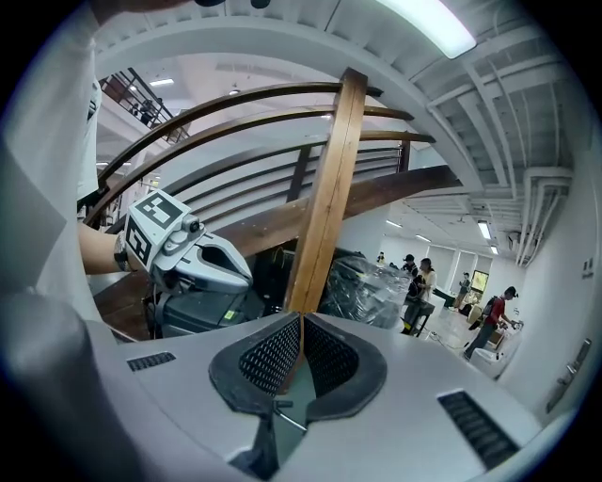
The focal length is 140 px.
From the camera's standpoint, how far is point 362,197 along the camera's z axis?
83.6 centimetres

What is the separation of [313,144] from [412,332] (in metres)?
3.078

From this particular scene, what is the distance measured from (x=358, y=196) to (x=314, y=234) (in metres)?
0.435

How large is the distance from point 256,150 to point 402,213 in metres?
4.643

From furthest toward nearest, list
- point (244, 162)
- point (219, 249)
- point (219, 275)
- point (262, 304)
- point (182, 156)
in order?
point (182, 156) > point (262, 304) > point (244, 162) > point (219, 249) > point (219, 275)

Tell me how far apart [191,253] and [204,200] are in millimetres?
2033

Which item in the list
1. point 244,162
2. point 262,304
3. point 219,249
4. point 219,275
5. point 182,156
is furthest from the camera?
point 182,156

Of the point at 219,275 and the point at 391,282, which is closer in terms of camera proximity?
the point at 219,275

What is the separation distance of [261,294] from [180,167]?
2.070m

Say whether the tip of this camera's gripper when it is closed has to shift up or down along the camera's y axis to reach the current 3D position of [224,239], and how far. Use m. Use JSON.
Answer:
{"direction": "up", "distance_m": 0.059}

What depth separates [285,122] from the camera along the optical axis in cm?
177.4

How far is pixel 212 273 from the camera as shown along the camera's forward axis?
6.91 inches

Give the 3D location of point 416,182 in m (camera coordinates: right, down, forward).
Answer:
(0.938, -0.502, 0.936)

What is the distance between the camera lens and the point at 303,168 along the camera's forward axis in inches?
77.65

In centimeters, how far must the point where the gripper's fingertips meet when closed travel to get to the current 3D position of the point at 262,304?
97.1

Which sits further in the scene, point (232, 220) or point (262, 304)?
point (232, 220)

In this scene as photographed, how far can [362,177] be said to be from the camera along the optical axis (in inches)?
88.70

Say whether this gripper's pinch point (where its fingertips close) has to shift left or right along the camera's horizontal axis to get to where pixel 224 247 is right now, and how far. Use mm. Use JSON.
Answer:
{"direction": "left", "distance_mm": 121}

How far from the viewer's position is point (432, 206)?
276.5 centimetres

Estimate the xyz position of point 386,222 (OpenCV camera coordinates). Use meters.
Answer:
(1.624, -0.393, 2.519)

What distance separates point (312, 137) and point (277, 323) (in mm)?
787

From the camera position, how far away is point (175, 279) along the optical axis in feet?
0.569

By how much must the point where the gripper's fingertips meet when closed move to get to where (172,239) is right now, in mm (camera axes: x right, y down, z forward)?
(-172, -58, 49)

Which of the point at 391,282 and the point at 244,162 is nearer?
the point at 244,162

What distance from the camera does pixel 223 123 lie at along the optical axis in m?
0.499

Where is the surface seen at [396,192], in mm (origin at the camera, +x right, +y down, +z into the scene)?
(685, -368, 896)

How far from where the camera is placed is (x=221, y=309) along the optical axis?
0.671m
